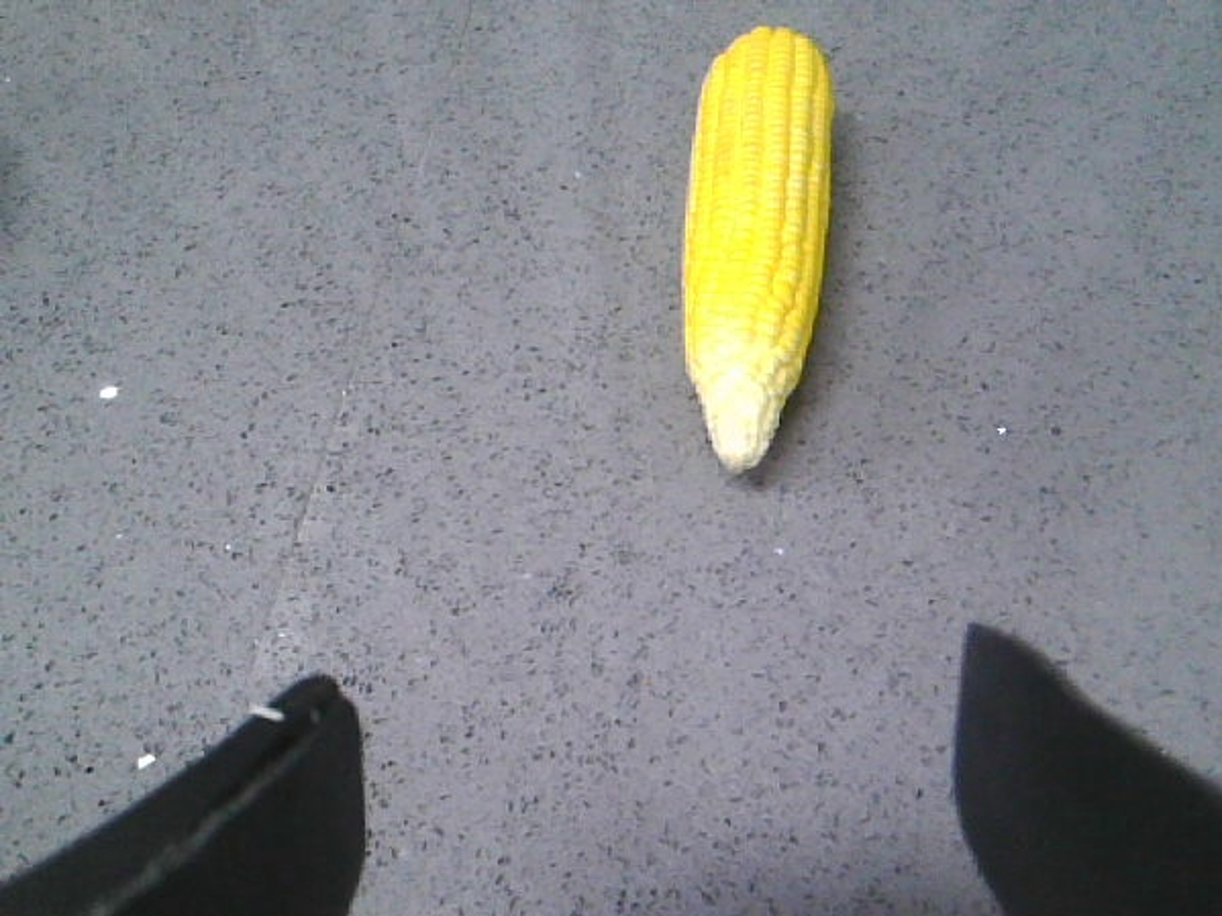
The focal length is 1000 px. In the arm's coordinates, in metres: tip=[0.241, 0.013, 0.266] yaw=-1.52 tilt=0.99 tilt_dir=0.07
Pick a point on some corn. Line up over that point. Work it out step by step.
Corn: at (759, 172)
Spot straight below the gripper: below the picture
Error right in the picture ≈ 0.032 m
Error up in the picture ≈ 0.231 m
Picture right, in the arm's axes = (cos(yaw), sin(yaw)) = (cos(-1.52), sin(-1.52)) = (0.051, -0.999)
Picture up, in the arm's axes = (-sin(yaw), cos(yaw)) = (0.999, 0.051)
Move = error right · picture right + error up · picture up = 0.032 · (0.051, -0.999) + 0.231 · (0.999, 0.051) = (0.232, -0.020) m
New position = tip + move = (0.241, 0.013) + (0.232, -0.020) = (0.473, -0.007) m
Length of the move = √(0.232² + (-0.020)²) = 0.233 m
Lined up already (within 0.02 m)? 0.233 ≥ 0.02, so no
